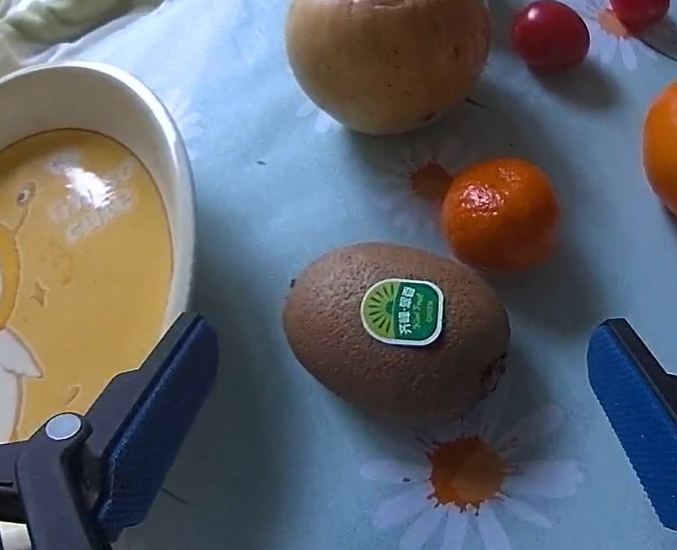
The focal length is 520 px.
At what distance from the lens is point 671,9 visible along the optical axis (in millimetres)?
198

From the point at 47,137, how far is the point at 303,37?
0.14 meters

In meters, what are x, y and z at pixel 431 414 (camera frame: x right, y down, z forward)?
(0.024, 0.038, 0.134)

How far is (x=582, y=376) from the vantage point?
0.492ft

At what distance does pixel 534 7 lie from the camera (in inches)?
7.01

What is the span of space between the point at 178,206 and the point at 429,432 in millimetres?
103

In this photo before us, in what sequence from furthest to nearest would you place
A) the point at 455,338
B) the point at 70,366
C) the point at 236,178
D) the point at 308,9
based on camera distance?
the point at 236,178 > the point at 70,366 > the point at 308,9 > the point at 455,338

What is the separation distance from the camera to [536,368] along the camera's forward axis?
0.15 metres

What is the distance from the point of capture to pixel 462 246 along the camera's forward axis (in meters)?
0.15

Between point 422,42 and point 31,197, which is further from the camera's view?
point 31,197

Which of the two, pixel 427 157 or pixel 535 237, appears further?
pixel 427 157

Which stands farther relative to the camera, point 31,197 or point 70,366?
point 31,197

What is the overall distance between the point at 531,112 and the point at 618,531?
0.521 ft

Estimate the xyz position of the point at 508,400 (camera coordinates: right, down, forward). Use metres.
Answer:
(0.051, 0.040, 0.152)

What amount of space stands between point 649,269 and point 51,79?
0.836 ft

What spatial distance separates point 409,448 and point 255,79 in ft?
0.54

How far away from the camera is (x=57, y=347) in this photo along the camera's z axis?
176 mm

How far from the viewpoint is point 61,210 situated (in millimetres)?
199

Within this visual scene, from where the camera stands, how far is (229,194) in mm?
196

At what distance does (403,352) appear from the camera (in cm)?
12.8

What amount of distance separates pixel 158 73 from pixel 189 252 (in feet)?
0.42

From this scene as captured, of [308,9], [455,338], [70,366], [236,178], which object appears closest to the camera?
[455,338]

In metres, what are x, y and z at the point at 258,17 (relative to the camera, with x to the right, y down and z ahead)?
(-0.043, -0.125, 0.233)
